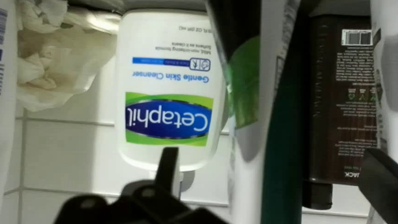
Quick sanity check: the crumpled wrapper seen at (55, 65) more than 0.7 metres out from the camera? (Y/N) N
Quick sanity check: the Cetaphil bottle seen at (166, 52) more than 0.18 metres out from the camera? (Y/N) Y
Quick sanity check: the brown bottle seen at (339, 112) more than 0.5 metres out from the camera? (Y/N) N
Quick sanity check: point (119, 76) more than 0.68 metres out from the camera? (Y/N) N
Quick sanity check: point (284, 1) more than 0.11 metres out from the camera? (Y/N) Y
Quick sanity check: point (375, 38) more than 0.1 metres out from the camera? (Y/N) Y
